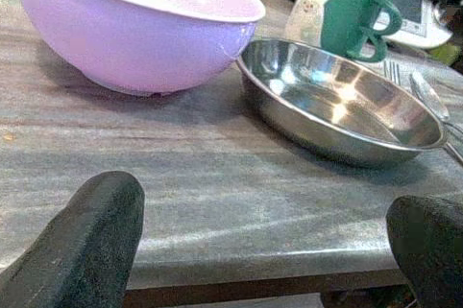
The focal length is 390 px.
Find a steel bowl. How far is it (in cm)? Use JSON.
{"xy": [341, 99], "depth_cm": 31.0}
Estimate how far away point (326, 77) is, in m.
0.316
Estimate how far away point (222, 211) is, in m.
0.177
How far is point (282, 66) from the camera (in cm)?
30.2
